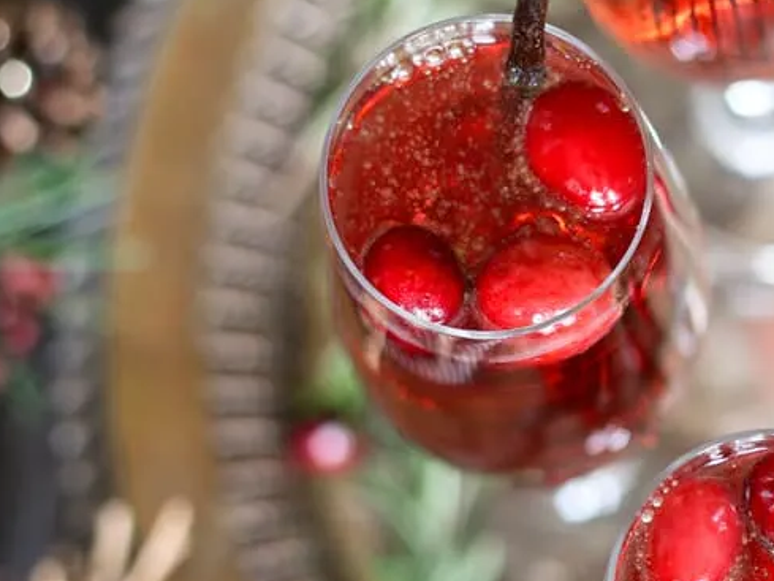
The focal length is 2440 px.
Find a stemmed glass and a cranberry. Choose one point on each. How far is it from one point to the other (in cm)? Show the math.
Stemmed glass: at (507, 246), depth ≈ 38.5 cm
Cranberry: at (546, 295), depth ≈ 37.5 cm
Difference across the image ≈ 1.0 cm
Depth difference = 38.5 − 37.5 = 1.0 cm
Straight-line distance = √(difference across the image² + depth difference²) = √(1.0² + 1.0²) = 1.4 cm
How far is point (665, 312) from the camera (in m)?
0.39
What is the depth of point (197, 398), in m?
0.48
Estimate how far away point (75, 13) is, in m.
0.56
